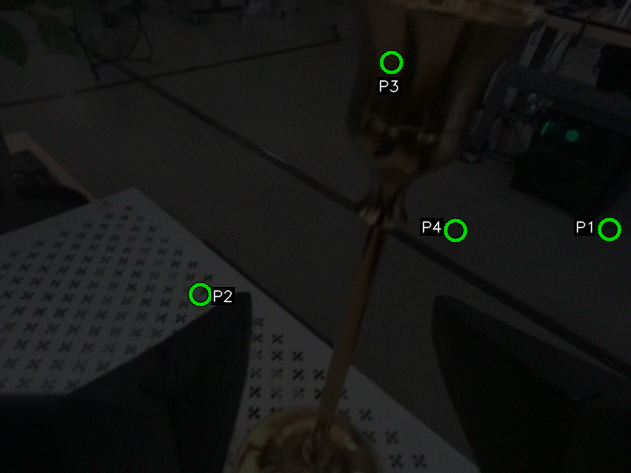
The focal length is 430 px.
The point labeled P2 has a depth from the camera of 0.3 meters.
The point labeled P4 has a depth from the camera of 2.1 meters.
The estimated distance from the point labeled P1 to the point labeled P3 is 2.7 meters.
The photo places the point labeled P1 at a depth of 2.3 meters.
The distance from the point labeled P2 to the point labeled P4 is 2.0 meters.
